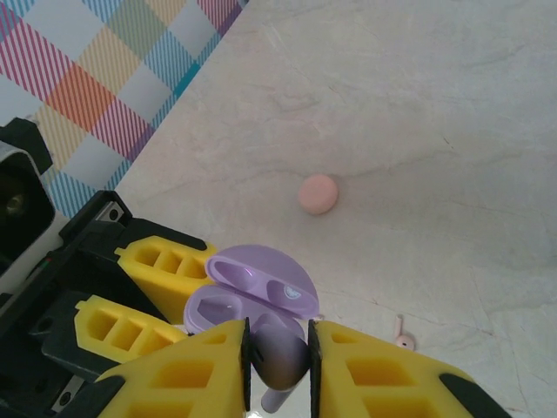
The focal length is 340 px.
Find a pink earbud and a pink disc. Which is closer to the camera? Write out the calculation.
Pink earbud: pixel (402, 335), depth: about 31.2 cm
Pink disc: pixel (316, 193), depth: about 40.5 cm
Compare the depths: 31.2 < 40.5
Closer to the camera: pink earbud
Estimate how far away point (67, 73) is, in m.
0.585
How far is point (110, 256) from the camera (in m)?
0.149
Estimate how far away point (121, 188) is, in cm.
64.2
